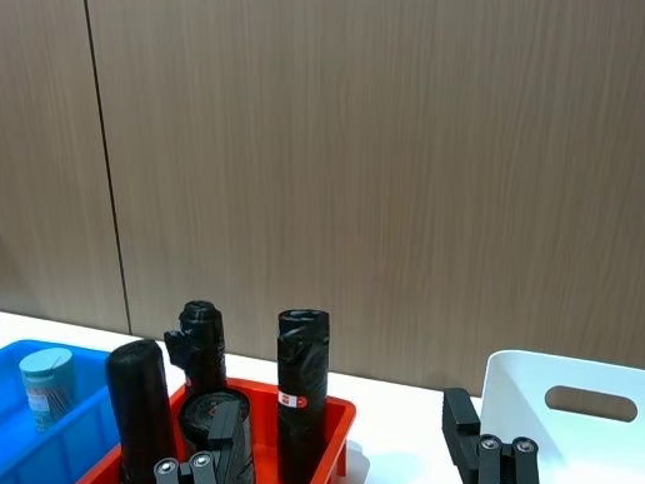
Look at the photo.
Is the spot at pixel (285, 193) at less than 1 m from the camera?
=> yes
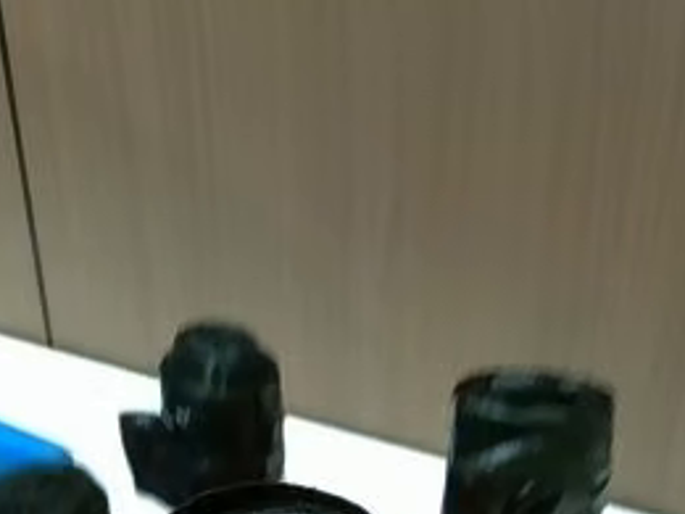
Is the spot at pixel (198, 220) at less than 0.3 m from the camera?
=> no
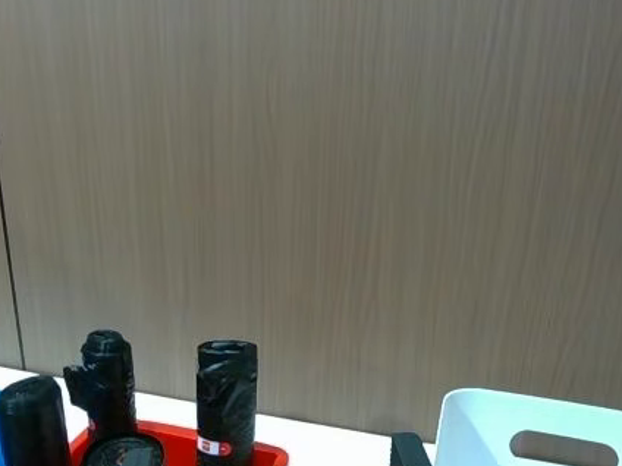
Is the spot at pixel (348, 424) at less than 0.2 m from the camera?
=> no
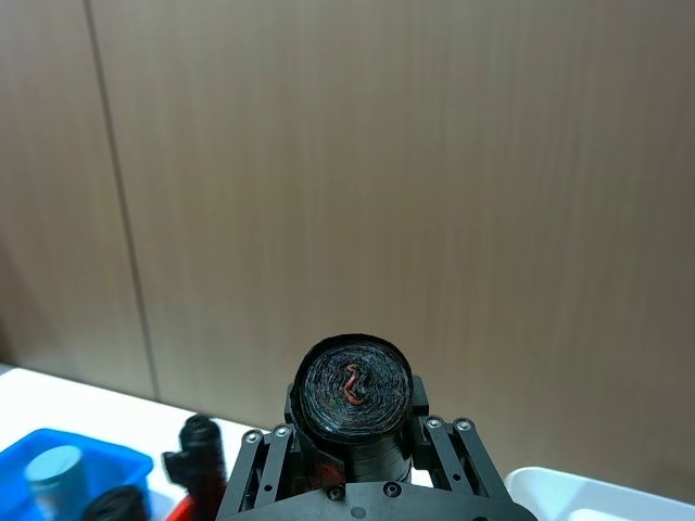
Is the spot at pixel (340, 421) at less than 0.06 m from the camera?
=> no
